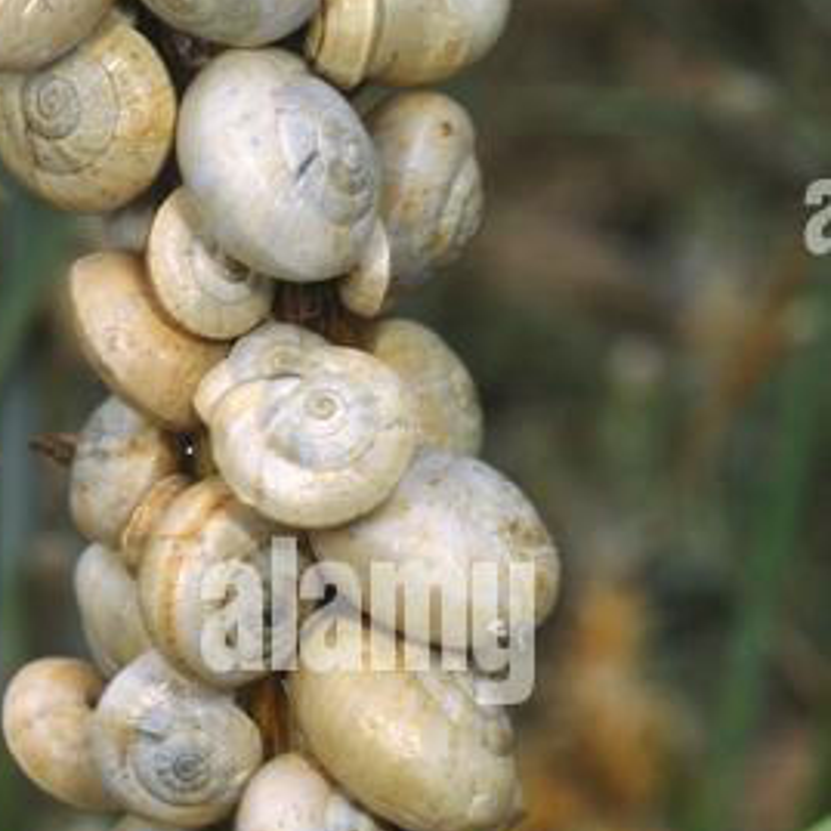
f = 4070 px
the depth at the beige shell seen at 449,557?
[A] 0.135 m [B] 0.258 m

B

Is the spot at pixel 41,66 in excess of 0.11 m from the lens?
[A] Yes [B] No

A

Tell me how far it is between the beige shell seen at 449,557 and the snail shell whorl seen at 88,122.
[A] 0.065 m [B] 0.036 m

B

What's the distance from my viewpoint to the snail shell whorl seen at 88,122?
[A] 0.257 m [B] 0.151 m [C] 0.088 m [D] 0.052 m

A

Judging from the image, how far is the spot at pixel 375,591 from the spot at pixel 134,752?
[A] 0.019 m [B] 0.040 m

A

